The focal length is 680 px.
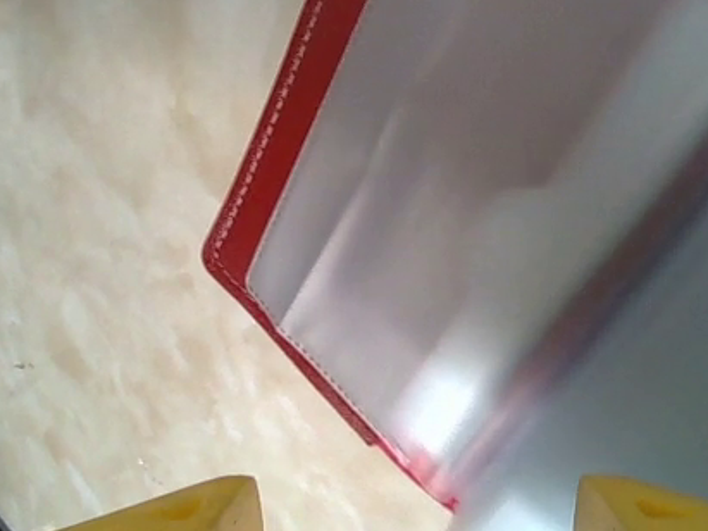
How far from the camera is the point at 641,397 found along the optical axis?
10.1cm

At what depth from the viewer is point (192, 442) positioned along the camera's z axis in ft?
0.612

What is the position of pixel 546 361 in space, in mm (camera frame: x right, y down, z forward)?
(32, 16, 111)

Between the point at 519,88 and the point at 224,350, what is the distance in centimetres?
9.9

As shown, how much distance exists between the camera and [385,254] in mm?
130

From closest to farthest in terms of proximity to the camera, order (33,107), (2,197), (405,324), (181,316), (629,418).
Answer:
(629,418), (405,324), (181,316), (33,107), (2,197)

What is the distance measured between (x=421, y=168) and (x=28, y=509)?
220 mm

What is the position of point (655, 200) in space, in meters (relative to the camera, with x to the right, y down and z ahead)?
(0.044, -0.009, 0.095)

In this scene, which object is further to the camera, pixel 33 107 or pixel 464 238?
pixel 33 107

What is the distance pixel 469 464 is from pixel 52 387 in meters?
0.159

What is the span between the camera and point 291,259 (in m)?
0.148

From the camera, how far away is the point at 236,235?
0.519 feet

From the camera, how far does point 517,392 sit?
11.6 centimetres

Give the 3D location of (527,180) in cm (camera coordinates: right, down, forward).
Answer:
(2.8, -1.4, 10.7)

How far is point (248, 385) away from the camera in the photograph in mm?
167

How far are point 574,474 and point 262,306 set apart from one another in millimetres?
78

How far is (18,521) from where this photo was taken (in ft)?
0.887

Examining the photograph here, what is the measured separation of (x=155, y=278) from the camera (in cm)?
18.2

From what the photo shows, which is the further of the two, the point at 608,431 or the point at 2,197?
the point at 2,197

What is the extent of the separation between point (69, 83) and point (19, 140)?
0.034m

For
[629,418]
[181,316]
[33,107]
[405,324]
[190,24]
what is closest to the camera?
[629,418]

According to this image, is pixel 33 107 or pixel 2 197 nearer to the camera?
pixel 33 107
